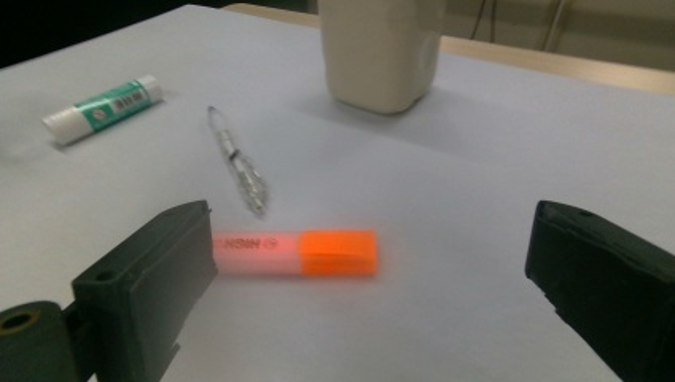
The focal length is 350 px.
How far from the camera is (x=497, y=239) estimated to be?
0.638ft

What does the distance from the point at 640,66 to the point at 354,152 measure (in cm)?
143.0

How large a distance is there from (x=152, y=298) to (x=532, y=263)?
0.280ft

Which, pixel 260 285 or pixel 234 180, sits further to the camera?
pixel 234 180

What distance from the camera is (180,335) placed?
0.543ft

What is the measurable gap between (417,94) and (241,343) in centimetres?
23.2

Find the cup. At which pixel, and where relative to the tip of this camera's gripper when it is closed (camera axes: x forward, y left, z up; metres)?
(381, 51), offset (0.139, -0.023, 0.108)

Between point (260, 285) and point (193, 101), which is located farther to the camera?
point (193, 101)

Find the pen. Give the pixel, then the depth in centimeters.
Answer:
(236,163), 25.2 centimeters

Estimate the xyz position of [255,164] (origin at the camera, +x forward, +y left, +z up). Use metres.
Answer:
(0.258, 0.061, 0.019)

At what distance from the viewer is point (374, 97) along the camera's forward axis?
28.1cm

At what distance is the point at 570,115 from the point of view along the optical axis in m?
0.28

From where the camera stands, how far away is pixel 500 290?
0.566ft

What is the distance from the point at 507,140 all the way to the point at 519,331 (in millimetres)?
150

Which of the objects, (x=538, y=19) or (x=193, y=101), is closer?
(x=193, y=101)

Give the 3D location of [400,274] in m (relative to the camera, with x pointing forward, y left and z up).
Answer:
(0.183, -0.034, -0.045)

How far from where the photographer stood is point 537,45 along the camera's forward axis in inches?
50.19

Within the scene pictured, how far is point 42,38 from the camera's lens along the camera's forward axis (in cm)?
82.8

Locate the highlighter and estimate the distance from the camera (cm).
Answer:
(298, 253), 18.0 cm

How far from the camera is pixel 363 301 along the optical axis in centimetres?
17.3
